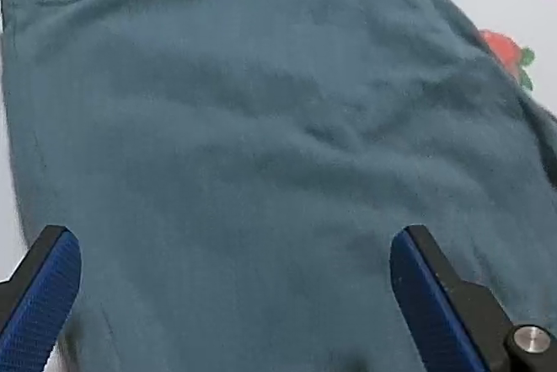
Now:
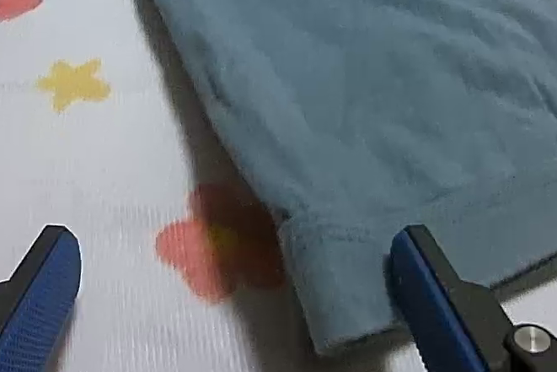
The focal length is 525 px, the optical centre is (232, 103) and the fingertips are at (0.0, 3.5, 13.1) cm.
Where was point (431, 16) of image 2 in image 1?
[347, 193]
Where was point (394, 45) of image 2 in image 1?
[299, 249]
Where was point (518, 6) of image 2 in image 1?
[461, 144]
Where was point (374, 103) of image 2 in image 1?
[270, 339]
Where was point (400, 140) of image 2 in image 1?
out of view
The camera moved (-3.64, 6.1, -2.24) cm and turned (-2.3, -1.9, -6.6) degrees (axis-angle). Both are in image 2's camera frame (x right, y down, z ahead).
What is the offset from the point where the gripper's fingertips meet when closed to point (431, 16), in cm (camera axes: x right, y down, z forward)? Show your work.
Match in image 1: (347, 193)
Lens distortion: significant, but it mostly cancels in the depth
Corrected for the turn = (347, 193) rotated by (2.3, 1.9, 6.6) degrees = (355, 186)
Disparity in y = 186 - 16 = 170 px
Pixels from centre = 186 - 103 = 83 px
Depth = (focal length * move down - pixels from centre * move ahead) / disparity = (525 * 6.1 - 83 * (-2.24)) / 170 = (3202.5 - (-185.92)) / 170 = 3388.42 / 170 = 19.9 cm
Right of the camera ≈ 8.0 cm
Down from the camera ≈ -3.5 cm
From the fingertips = (right, down, depth) - fingertips = (8.0, -3.5, 19.9) - (0.0, 3.5, 13.1) = (8.0, -7.0, 6.8) cm
Between the fingers? no
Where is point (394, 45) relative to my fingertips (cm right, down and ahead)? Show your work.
Match in image 1: (299, 249)
Lens distortion: small
Corrected for the turn = (299, 249) rotated by (2.3, 1.9, 6.6) degrees = (300, 235)
Disparity in y = 235 - 45 = 190 px
Pixels from centre = 235 - 103 = 132 px
Depth = (focal length * move down - pixels from centre * move ahead) / disparity = (525 * 6.1 - 132 * (-2.24)) / 190 = (3202.5 - (-295.68)) / 190 = 3498.18 / 190 = 18.4 cm
Right of the camera ≈ 5.9 cm
Down from the camera ≈ -2.1 cm
From the fingertips = (right, down, depth) - fingertips = (5.9, -2.1, 18.4) - (0.0, 3.5, 13.1) = (5.9, -5.6, 5.3) cm
Between the fingers? no
